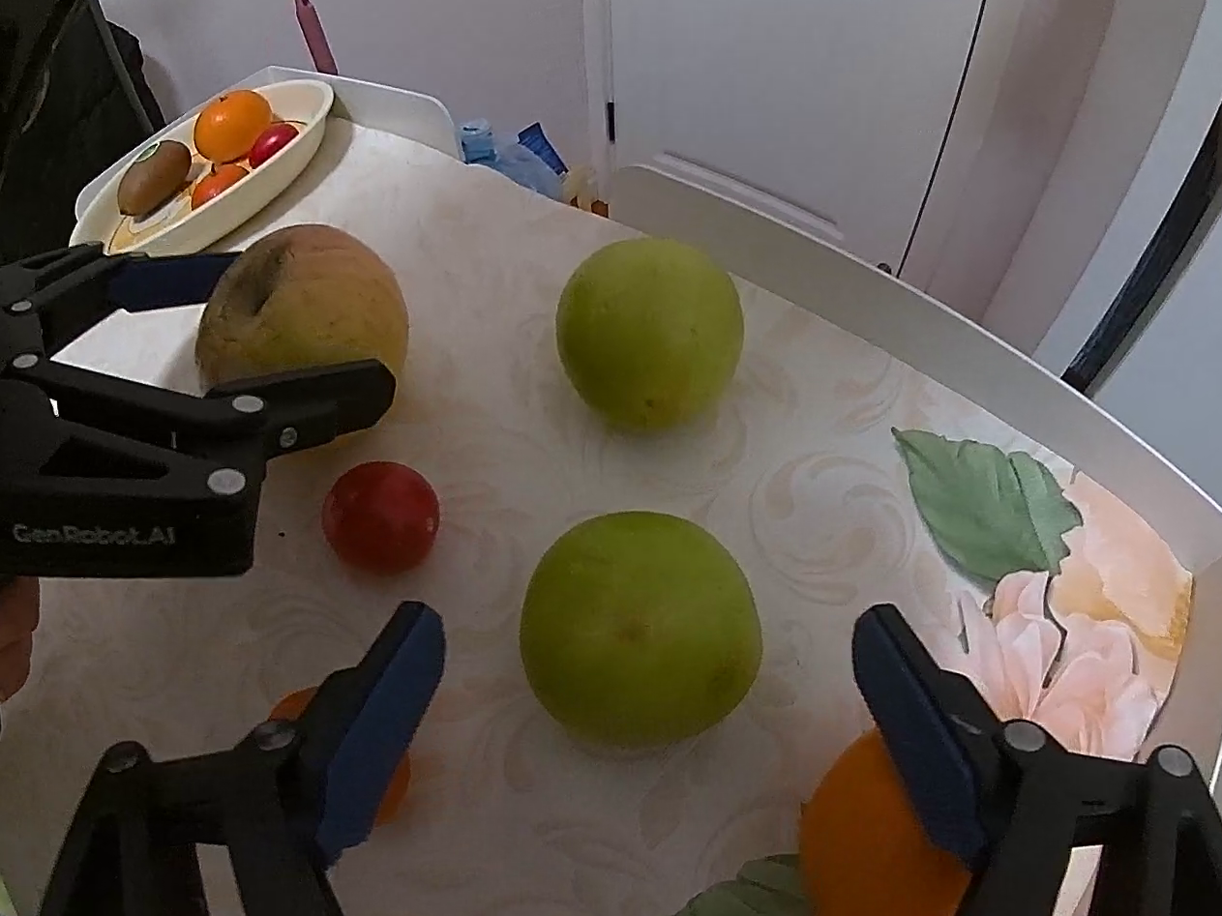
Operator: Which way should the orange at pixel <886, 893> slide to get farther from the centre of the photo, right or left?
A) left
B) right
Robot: B
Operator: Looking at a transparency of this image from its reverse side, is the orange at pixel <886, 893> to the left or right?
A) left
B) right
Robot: A
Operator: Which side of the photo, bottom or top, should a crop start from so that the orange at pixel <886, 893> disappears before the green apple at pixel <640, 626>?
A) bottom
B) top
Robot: A
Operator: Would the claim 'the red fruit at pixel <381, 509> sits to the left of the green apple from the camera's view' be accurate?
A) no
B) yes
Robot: B
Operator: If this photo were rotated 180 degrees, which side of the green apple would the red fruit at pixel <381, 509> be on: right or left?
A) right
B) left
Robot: A
